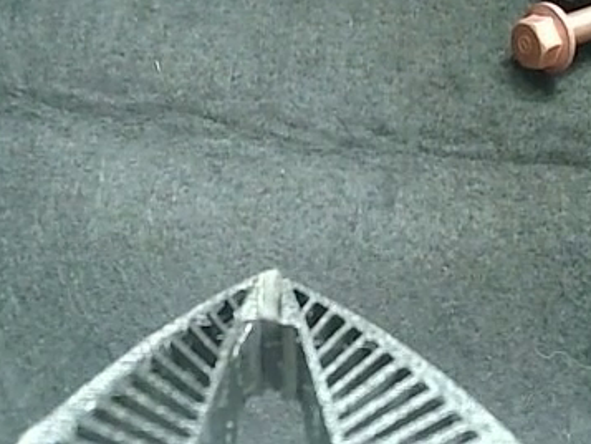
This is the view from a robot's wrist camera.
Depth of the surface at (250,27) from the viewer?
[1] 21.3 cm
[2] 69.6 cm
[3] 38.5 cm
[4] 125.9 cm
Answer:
1
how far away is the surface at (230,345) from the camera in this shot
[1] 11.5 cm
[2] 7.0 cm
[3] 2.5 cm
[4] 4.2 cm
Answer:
1
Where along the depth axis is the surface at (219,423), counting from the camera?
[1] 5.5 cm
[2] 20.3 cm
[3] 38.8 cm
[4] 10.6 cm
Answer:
4
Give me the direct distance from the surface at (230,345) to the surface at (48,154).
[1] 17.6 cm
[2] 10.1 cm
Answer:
2
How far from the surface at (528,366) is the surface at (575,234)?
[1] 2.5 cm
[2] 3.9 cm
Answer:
2
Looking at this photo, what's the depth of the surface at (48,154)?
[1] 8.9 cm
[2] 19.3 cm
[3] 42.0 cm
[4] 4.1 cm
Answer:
2
